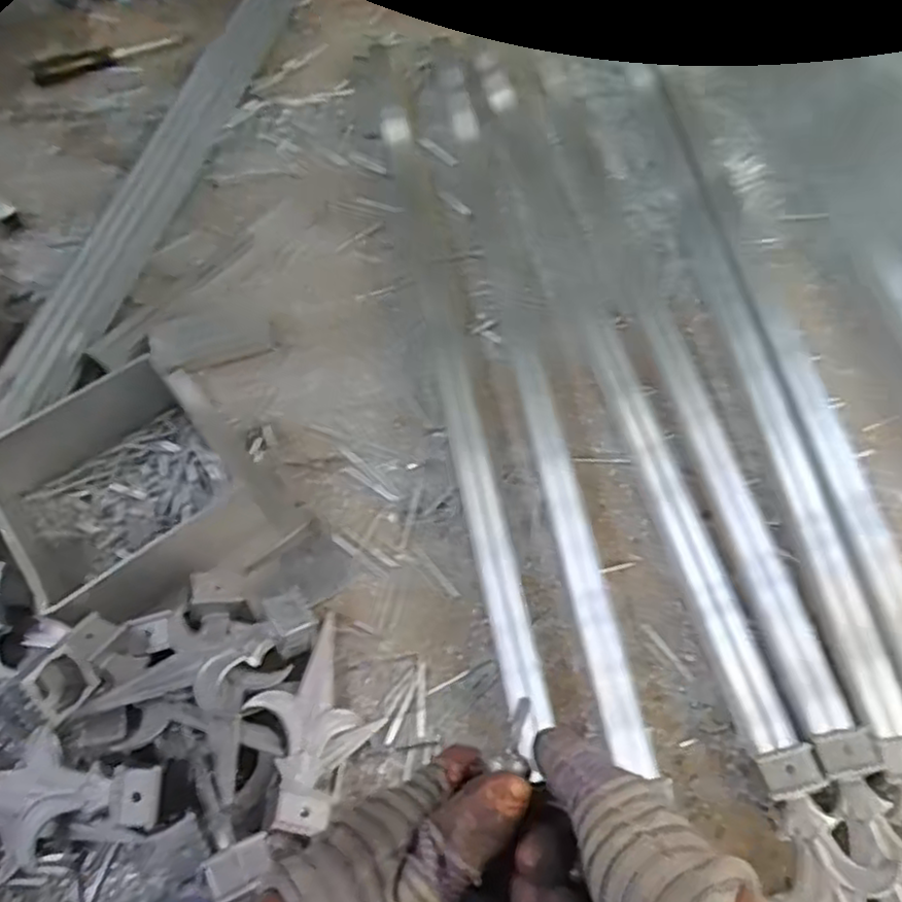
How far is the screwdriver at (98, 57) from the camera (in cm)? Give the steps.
Opposite edges: (31, 78), (183, 36)
Physical span across the view ~ 19.5 cm
Apparent span = sqrt((183 - 31)**2 + (78 - 36)**2) = 158 px
Focal length ~ 740 px
Depth = focal length * physical span / apparent span = 740 * 19.5 / 158 = 91.3 cm
